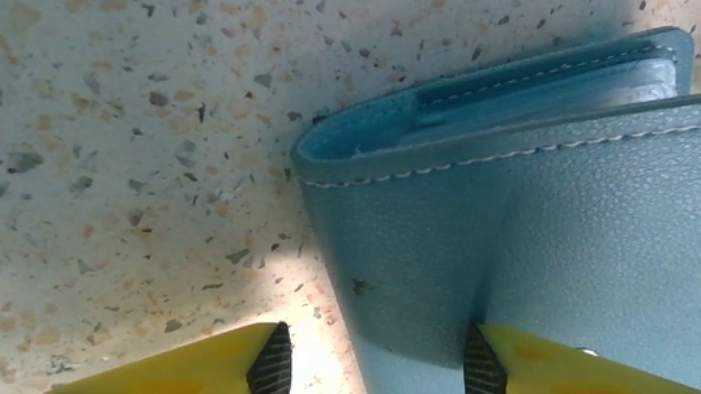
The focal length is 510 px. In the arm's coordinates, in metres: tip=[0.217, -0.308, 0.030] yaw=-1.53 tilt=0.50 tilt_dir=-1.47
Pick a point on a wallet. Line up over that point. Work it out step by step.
Wallet: pixel (558, 196)
Where the gripper would land: (377, 348)
Gap right in the image ≈ 0.025 m
Gap up in the image ≈ 0.031 m
Image right, in the arm's axes = (cos(yaw), sin(yaw)) = (cos(-1.53), sin(-1.53)) = (0.041, -0.999)
Image up, in the arm's axes = (-sin(yaw), cos(yaw)) = (0.999, 0.041)
Move = gap right × image right + gap up × image up = 0.025 × (0.041, -0.999) + 0.031 × (0.999, 0.041) = (0.032, -0.024) m
Target = tip + move = (0.217, -0.308) + (0.032, -0.024) = (0.249, -0.332) m
Distance to move = √(0.032² + (-0.024)²) = 0.040 m
Lined up to begin with (within 0.02 m)? 0.040 ≥ 0.02, so no
